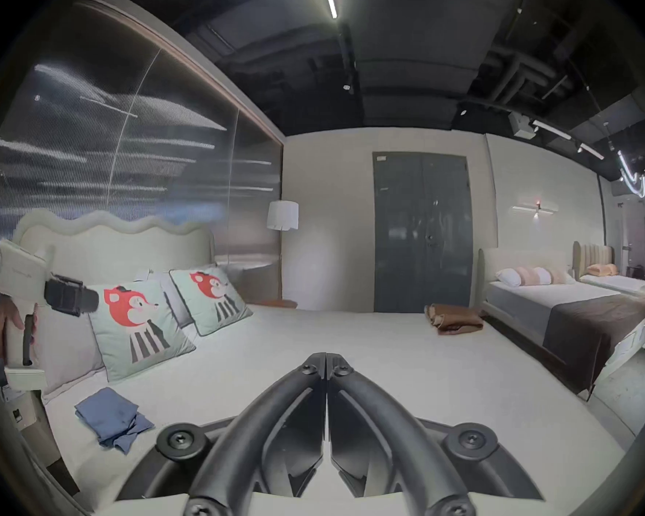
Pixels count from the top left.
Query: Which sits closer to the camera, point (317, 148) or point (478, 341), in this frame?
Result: point (478, 341)
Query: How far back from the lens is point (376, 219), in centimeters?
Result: 278 centimetres
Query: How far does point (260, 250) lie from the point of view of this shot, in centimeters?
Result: 253 centimetres
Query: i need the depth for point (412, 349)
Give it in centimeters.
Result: 75 centimetres
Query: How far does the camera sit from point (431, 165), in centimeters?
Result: 253 centimetres
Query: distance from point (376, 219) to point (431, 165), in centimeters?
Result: 117 centimetres
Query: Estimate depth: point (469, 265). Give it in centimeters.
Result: 248 centimetres
